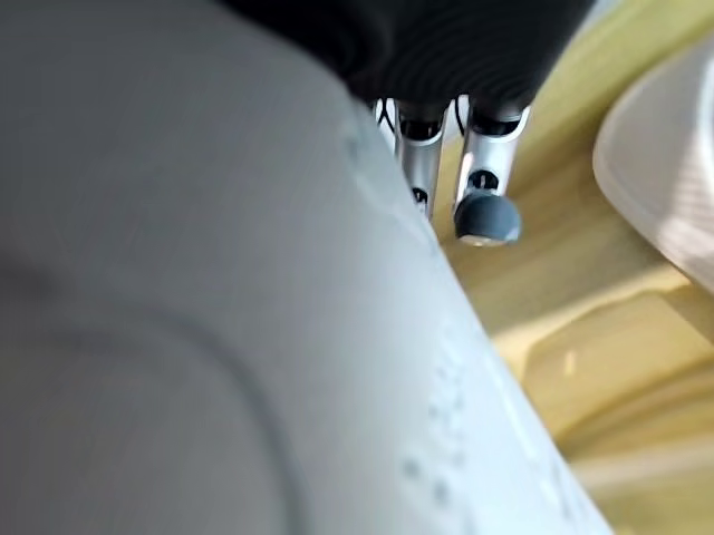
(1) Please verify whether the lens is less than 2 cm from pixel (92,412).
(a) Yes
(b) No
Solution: b
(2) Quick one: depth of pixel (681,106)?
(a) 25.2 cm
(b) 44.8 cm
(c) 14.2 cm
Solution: c
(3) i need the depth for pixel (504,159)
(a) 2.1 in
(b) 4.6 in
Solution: b
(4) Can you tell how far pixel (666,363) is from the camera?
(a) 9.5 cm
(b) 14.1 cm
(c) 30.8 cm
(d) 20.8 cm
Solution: b
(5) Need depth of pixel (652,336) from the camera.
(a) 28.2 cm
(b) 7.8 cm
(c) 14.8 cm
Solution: c
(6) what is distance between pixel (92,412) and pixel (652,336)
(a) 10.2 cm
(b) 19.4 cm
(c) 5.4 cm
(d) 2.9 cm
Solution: b
